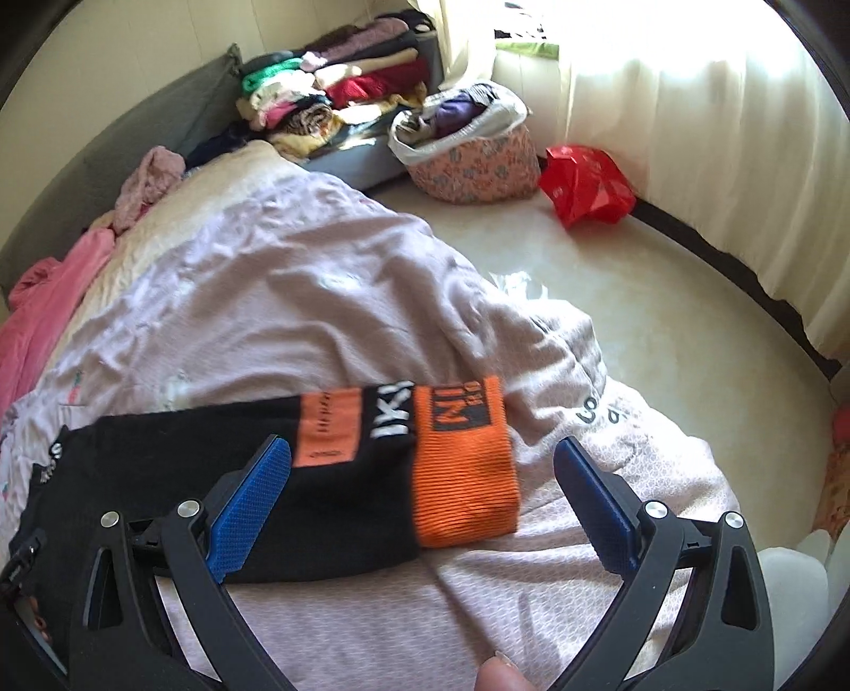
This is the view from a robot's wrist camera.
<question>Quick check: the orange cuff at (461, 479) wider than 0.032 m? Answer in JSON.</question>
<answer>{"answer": true}</answer>
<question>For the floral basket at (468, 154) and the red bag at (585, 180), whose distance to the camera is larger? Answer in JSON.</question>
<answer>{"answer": "floral basket"}</answer>
